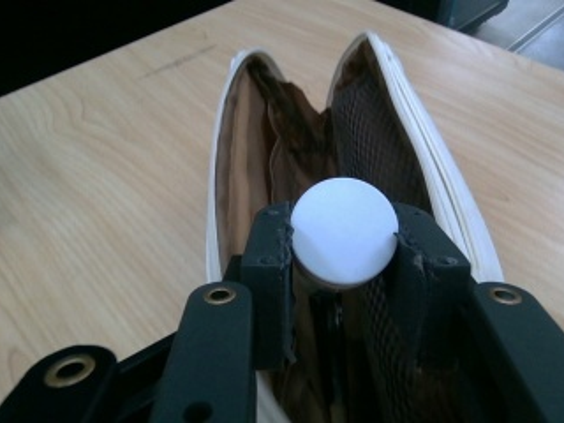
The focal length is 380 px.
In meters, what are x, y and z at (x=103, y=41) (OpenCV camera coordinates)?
(-0.346, -0.331, 0.764)

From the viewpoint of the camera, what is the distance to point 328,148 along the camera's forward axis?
264 mm

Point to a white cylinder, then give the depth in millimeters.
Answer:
(344, 231), 91 millimeters

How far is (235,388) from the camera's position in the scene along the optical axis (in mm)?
51

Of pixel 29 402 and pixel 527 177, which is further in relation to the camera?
pixel 527 177

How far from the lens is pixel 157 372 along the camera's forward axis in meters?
0.068

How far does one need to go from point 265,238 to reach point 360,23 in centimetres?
41.1

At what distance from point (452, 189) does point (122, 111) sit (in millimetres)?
310

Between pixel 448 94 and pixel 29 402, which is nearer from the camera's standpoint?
pixel 29 402

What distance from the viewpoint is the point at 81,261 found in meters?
0.253

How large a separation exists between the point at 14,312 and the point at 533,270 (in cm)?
30.7

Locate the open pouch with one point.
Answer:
[230,166]

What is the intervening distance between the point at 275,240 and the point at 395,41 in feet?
1.248

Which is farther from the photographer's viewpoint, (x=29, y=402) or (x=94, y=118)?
(x=94, y=118)

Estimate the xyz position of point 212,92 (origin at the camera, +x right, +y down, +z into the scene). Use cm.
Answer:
(-6.4, -11.0, 35.8)

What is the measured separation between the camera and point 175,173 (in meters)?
0.296

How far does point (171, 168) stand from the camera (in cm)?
29.9

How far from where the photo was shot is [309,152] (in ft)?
0.889

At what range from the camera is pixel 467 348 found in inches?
2.72
